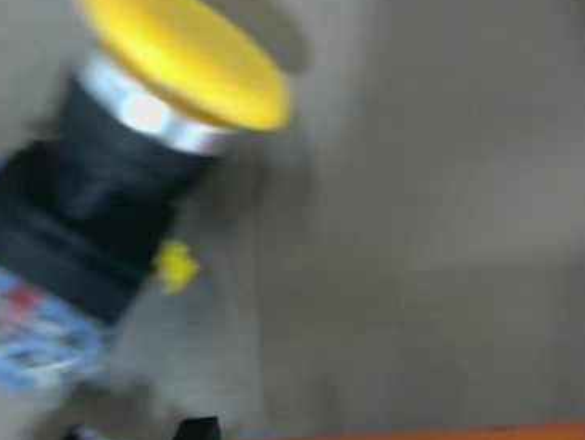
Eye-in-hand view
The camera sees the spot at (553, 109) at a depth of 15.2 cm.
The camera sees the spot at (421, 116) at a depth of 15.3 cm.
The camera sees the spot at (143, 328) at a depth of 17.5 cm.
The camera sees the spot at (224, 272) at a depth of 16.9 cm.
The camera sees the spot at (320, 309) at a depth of 17.3 cm.
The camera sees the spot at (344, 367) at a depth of 17.9 cm.
